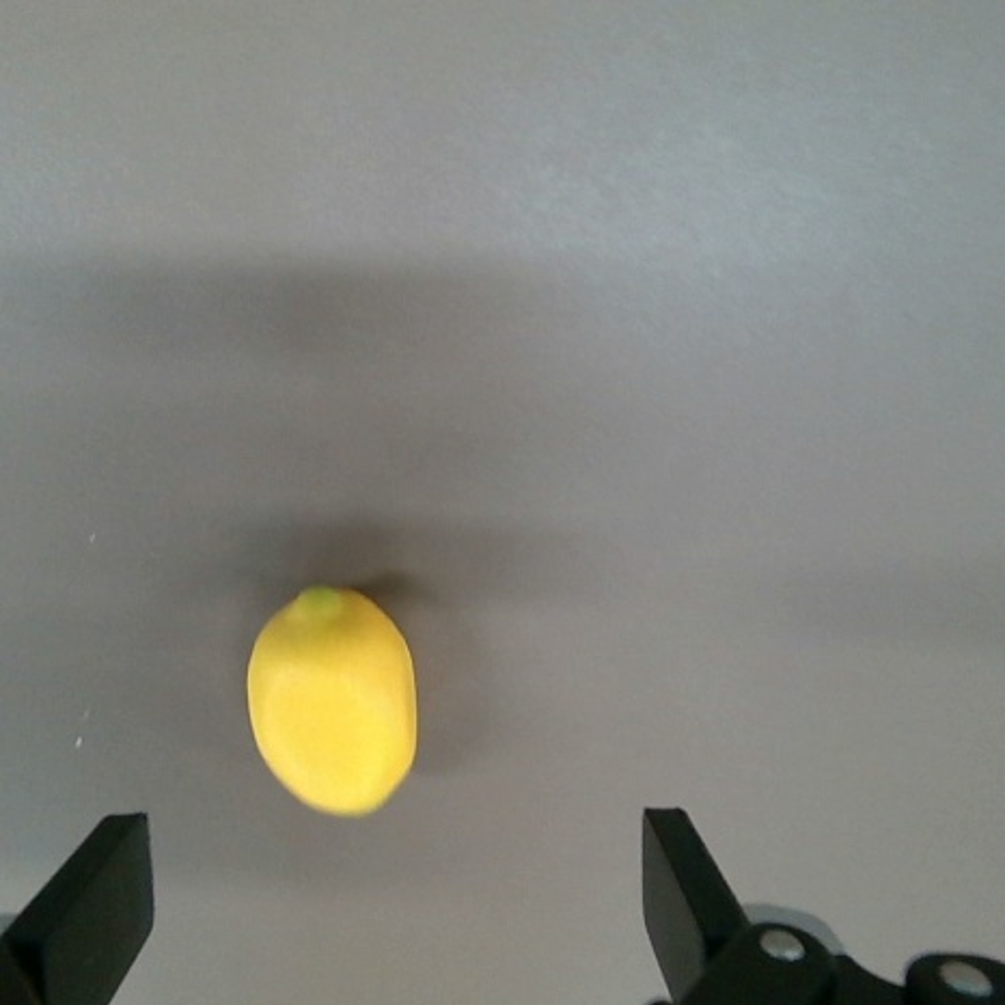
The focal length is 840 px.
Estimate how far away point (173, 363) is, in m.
0.317
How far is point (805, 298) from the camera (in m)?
0.290
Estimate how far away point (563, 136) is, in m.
0.282
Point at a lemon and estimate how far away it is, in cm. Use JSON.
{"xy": [333, 699], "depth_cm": 29.6}
